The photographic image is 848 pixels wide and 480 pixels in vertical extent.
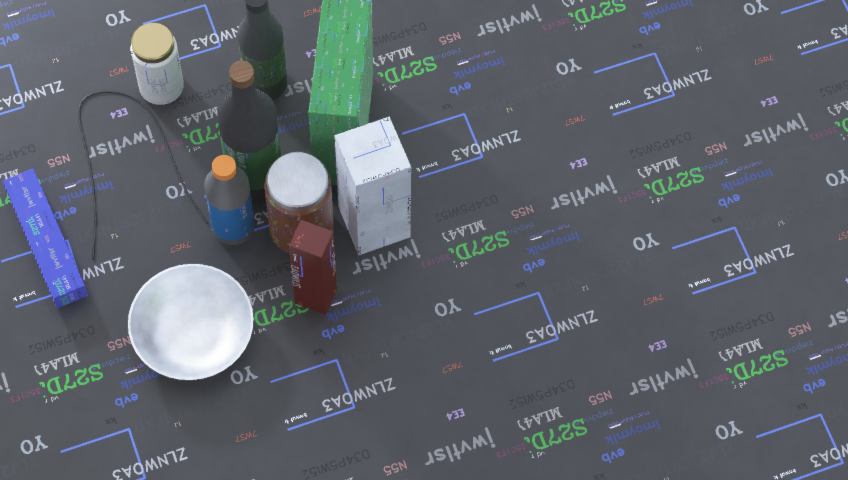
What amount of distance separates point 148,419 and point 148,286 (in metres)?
0.175

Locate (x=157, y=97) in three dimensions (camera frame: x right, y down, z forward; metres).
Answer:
(-0.363, -0.194, 3.070)

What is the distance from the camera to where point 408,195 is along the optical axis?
2.895 meters

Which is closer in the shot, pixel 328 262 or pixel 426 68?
pixel 328 262

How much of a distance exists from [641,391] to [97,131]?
32.26 inches

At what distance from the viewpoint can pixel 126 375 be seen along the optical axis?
2.933 metres

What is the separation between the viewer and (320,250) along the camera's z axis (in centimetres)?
280.2

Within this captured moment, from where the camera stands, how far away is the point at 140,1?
3.162 metres

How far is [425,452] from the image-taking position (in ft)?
9.497

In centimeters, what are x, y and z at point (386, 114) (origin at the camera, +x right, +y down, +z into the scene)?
(-5.1, -17.2, 309.4)

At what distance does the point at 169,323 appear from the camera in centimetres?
295.9

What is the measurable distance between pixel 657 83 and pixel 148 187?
0.714 metres

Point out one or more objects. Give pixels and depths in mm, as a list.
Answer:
- box [340,76]: 2879 mm

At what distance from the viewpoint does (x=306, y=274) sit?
2868 mm

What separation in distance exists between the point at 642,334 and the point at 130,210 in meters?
0.704

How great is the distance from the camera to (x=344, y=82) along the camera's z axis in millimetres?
2876
